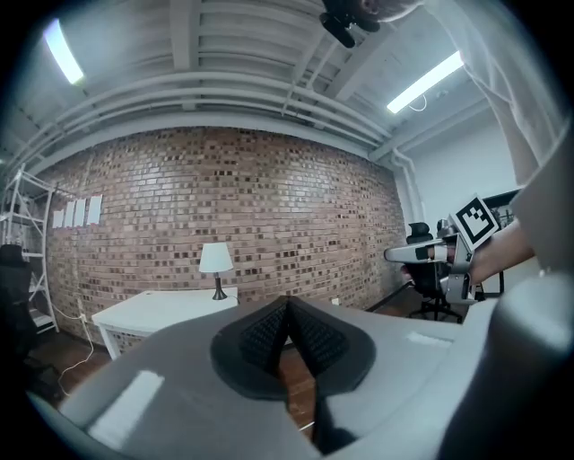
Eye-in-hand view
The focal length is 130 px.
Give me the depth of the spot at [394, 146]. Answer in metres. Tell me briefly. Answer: Maybe 1.64 m.
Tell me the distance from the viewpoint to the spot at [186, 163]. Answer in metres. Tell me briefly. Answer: 1.04 m, roughly.
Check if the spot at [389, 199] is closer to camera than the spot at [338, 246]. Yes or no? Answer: No
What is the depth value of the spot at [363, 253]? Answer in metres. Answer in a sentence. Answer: The camera is 1.64 m from the spot at [363, 253].
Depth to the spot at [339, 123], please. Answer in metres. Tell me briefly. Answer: 1.59 m or so.
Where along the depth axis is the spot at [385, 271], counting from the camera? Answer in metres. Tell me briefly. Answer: Maybe 1.78 m.
